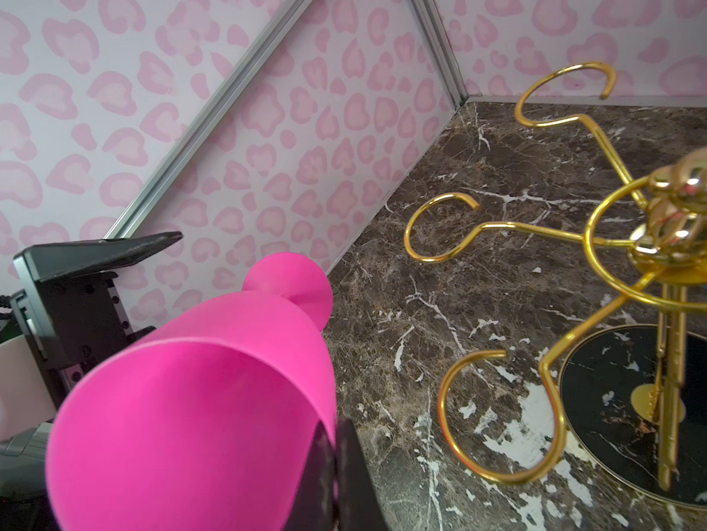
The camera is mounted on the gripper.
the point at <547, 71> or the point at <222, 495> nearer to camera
point at <222, 495>
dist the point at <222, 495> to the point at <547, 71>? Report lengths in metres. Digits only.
0.760
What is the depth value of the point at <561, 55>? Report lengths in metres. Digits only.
0.547
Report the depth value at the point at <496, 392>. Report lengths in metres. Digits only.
0.408
